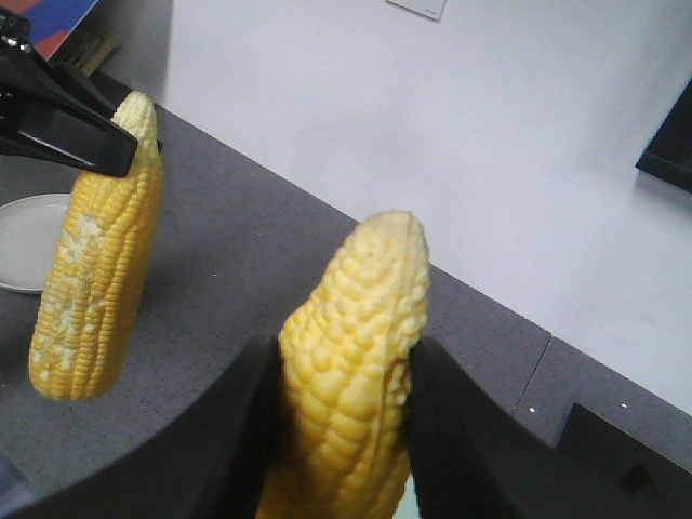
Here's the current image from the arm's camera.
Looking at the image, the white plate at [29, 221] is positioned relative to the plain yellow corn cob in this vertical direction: up.
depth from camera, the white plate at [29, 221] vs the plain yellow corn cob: farther
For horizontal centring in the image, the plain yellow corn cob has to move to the right.
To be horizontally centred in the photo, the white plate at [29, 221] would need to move right.
